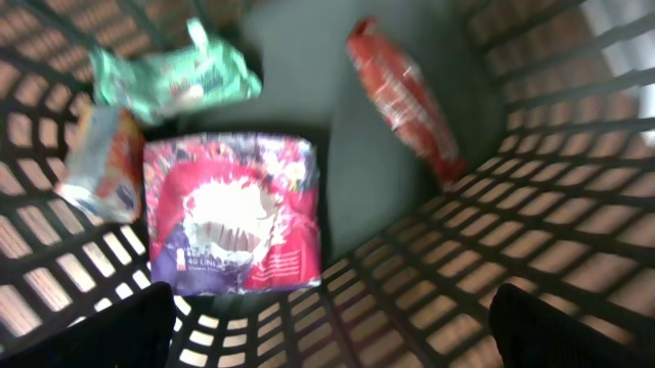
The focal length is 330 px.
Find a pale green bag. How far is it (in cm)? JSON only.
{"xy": [167, 85], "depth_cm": 25.1}
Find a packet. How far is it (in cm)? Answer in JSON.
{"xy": [98, 187], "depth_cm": 21.0}
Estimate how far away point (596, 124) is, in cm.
25.0
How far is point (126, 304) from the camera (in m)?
0.079
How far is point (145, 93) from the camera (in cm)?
24.5
